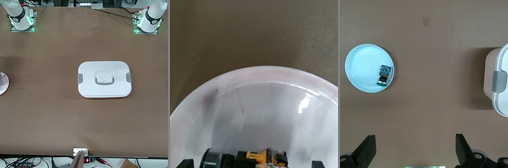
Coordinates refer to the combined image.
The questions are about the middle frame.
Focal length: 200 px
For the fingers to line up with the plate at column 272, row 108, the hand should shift 0.6 inches right.
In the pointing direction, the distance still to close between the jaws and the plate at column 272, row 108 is 0.2 inches.
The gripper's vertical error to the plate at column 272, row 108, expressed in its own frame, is 1.8 inches up.
